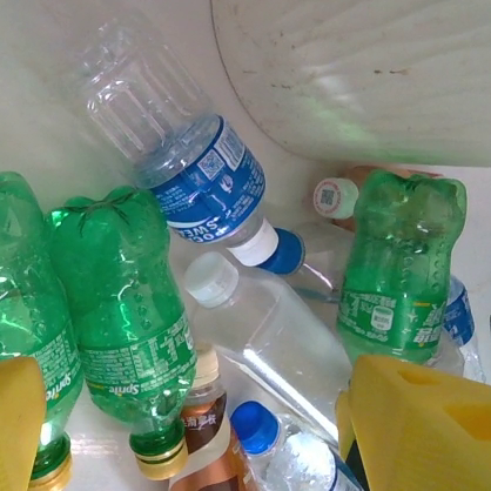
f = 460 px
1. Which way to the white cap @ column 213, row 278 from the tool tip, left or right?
For the white cap @ column 213, row 278, it's right.
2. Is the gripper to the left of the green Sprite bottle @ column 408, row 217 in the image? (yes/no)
Yes
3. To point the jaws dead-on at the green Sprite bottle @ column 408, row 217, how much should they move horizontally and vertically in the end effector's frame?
The gripper should go 12.0 cm right and 4.5 cm down.
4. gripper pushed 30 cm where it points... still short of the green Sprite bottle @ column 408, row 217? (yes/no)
No
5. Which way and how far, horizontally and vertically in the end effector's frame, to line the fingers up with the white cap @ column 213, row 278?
The alignment correction needed for the white cap @ column 213, row 278 in the gripper frame is 1.2 cm right and 8.3 cm down.
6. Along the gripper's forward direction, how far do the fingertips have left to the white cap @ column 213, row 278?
That'd be 15.8 cm.
